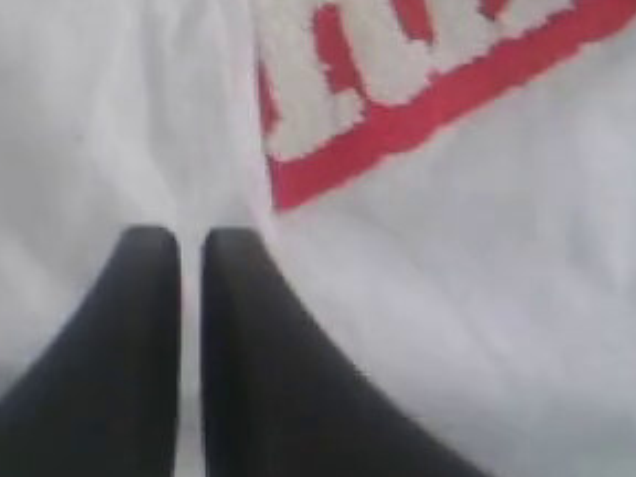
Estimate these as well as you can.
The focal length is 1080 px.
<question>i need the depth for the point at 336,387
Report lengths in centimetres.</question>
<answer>Around 8.9 cm.</answer>
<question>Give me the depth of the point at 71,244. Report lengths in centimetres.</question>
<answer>Roughly 21.7 cm from the viewpoint.</answer>
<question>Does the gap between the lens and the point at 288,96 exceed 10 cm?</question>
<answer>yep</answer>
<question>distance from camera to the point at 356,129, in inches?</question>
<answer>I'd say 10.6 in.</answer>
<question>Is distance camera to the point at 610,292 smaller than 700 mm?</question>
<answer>yep</answer>
